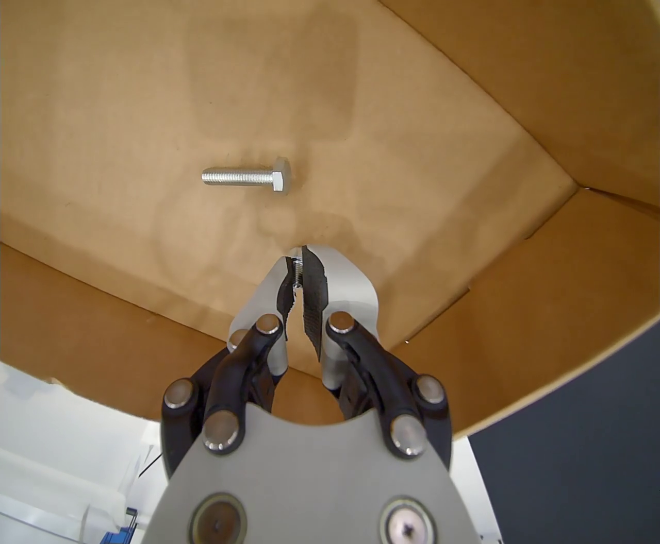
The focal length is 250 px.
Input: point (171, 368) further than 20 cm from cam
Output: No.
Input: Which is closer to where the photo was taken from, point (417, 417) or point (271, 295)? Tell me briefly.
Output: Between point (417, 417) and point (271, 295), the one that comes first in depth is point (417, 417).
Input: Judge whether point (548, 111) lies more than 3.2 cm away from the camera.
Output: Yes.
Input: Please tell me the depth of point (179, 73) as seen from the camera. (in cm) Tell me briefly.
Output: Point (179, 73) sits 9.4 cm from the camera.
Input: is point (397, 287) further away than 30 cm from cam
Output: No.
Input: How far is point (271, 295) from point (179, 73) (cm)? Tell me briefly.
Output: The direct distance between point (271, 295) and point (179, 73) works out to 9.6 cm.
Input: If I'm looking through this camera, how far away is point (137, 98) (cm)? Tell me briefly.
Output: From the lens, point (137, 98) is about 10.0 cm away.
